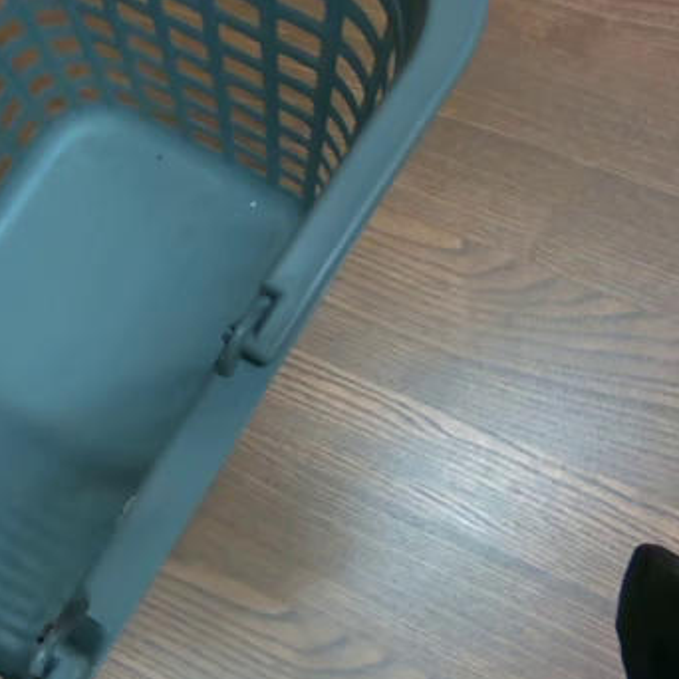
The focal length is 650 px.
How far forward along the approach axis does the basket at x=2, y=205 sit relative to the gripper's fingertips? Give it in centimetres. ~39.5 cm
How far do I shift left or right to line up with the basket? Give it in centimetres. Left: 19.3 cm
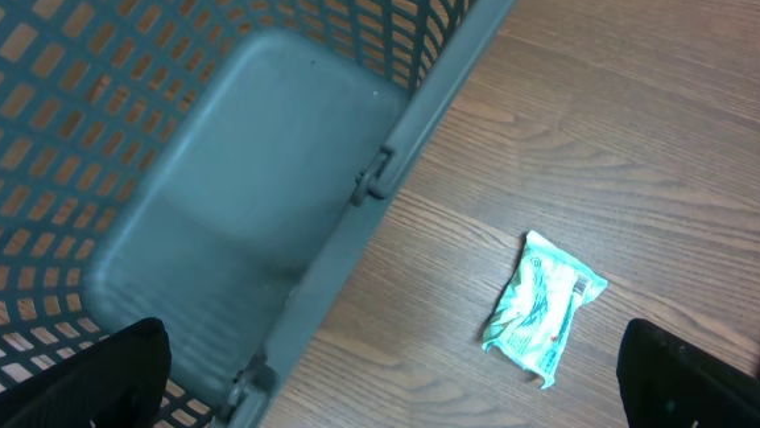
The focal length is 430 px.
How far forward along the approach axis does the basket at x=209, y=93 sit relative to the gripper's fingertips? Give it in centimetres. ~39.5 cm
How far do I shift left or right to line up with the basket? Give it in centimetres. Left: 19.4 cm
